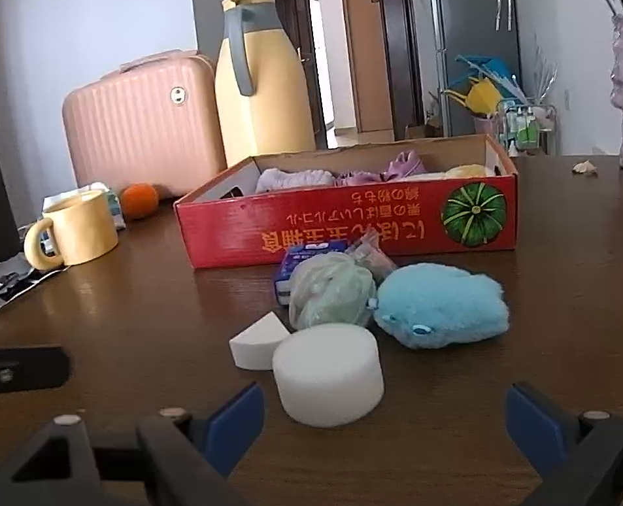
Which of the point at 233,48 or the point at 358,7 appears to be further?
the point at 358,7

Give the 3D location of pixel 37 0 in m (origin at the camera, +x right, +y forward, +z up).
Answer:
(-2.147, 2.897, 1.882)

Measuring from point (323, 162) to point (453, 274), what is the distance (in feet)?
1.214

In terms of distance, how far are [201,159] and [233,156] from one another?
77 millimetres

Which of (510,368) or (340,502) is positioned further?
(510,368)

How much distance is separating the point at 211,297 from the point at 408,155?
0.307m

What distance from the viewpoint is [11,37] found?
3.054 m

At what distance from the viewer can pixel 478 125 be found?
111.28 inches

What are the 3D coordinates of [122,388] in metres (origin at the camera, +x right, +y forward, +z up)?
(-0.136, 0.318, -0.093)

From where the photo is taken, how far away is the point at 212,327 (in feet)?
1.246

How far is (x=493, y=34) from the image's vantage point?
279.1 centimetres

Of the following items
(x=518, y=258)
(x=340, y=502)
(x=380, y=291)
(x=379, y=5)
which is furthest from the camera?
(x=379, y=5)

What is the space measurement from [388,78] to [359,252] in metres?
4.763

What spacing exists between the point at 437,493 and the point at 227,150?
0.632 m

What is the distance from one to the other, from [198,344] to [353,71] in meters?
5.097

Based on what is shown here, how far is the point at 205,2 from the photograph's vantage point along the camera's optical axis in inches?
113.24

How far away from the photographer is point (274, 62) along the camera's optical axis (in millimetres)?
659

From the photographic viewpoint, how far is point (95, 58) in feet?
9.741

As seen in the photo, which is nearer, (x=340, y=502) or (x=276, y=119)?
(x=340, y=502)

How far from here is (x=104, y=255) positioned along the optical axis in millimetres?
619

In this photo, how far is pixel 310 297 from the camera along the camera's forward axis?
32.4 centimetres

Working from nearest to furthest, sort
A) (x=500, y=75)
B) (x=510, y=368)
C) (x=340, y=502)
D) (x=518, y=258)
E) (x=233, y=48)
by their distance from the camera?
(x=340, y=502) < (x=510, y=368) < (x=518, y=258) < (x=233, y=48) < (x=500, y=75)

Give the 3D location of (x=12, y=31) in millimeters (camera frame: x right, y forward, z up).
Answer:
(-2443, 3034, 1733)
